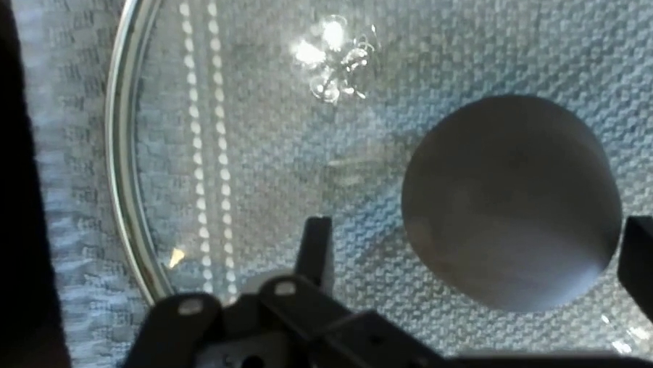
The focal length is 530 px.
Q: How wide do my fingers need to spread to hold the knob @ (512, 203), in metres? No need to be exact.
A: 0.06 metres.
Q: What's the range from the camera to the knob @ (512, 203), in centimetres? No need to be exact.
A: 14 centimetres.
